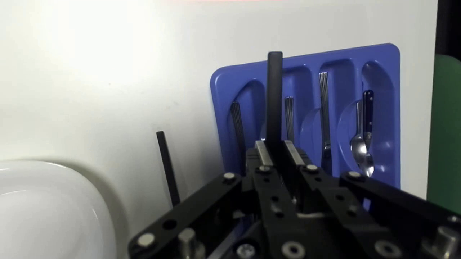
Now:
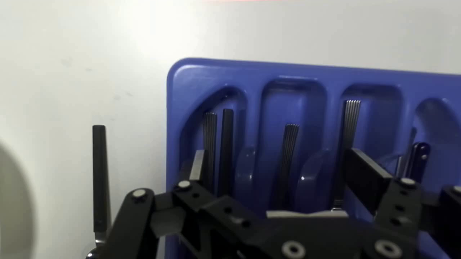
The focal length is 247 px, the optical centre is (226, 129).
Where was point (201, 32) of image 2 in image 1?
[216, 48]
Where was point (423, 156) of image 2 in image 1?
[370, 98]
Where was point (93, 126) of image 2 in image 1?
[156, 133]
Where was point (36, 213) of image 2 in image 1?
[124, 208]
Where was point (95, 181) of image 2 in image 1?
[165, 171]
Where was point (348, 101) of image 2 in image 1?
[320, 73]
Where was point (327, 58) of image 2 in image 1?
[301, 47]
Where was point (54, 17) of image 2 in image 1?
[108, 59]
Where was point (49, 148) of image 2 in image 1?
[124, 157]
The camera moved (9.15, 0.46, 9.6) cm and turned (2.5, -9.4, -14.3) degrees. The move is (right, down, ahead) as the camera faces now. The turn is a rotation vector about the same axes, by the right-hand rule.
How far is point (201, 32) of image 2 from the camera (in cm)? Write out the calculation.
Same point in image 1: (216, 48)
Lens distortion: small
With the camera's turn undone = (216, 48) rotated by (-2.5, 9.4, 14.3) degrees = (275, 64)
Shift in x = 275 − 201 = 74 px
Pixels from centre = 275 − 226 = 49 px
Depth = (focal length × move right − pixels from centre × move ahead) ÷ shift = (247 × 9.15 − 49 × 9.6) ÷ 74 = (2260.05 − 470.4) ÷ 74 = 1789.65 ÷ 74 = 24.2 cm
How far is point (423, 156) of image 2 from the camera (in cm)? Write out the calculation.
Same point in image 1: (370, 98)
Lens distortion: small
With the camera's turn undone = (370, 98) rotated by (-2.5, 9.4, 14.3) degrees = (432, 152)
Shift in x = 432 − 423 = 9 px, too small to triangulate
Depth by eye ≈ 27.0 cm
